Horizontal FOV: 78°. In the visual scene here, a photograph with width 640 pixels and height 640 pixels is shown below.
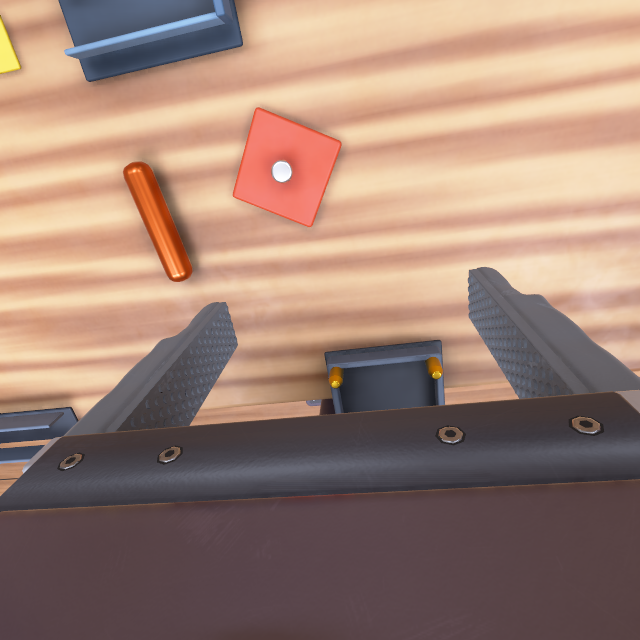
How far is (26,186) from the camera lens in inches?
17.19

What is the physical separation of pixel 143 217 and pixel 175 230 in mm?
33

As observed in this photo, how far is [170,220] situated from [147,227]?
0.02 meters

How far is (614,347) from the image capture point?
1.475 ft

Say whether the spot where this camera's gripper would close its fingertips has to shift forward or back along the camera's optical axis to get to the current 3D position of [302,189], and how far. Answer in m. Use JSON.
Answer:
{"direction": "forward", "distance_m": 0.218}

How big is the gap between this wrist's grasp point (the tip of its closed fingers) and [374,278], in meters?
0.27

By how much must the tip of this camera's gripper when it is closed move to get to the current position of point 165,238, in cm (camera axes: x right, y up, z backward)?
(-17.5, 8.1, -23.3)

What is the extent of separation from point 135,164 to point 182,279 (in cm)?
12.3

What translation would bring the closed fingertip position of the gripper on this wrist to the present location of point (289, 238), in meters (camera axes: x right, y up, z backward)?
(-0.045, 0.084, -0.248)

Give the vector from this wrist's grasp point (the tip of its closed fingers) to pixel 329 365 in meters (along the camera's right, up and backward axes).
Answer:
(-0.001, -0.058, -0.277)

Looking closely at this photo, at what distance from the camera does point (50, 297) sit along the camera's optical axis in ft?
1.61

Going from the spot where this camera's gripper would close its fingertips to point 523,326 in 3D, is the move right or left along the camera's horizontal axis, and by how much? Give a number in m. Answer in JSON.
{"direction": "right", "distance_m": 0.049}

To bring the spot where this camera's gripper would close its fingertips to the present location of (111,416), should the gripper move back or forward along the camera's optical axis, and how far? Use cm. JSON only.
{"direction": "back", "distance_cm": 7.6}

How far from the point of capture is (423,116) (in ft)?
1.23

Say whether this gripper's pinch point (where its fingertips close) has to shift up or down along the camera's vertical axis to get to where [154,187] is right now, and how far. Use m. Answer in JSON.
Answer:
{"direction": "up", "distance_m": 0.131}

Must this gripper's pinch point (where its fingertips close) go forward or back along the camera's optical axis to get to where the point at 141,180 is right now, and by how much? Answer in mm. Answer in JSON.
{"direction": "forward", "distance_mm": 211}

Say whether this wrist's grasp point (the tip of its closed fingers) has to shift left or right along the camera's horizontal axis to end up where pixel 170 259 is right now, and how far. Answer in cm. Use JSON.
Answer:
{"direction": "left", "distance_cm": 17.3}

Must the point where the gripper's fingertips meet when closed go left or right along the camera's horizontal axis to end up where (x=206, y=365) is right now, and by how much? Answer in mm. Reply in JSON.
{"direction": "left", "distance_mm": 58}

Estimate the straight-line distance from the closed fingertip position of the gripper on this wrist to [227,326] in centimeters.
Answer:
5.6

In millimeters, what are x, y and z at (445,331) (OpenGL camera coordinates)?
(146, -13, -461)
